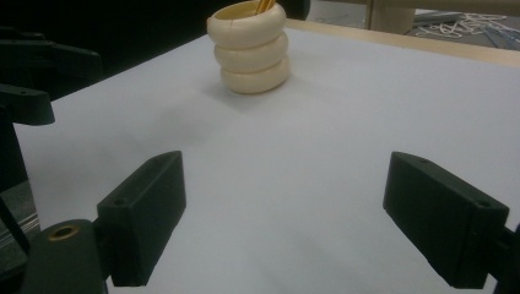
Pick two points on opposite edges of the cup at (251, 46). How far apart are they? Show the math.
Real size ≈ 9.5 cm
Edge pixels: (215, 50), (287, 44)
Apparent size = √((287 − 215)² + (50 − 44)²) = 72 px
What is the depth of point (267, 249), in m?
0.20
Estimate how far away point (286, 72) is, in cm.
37.0
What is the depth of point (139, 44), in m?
0.57
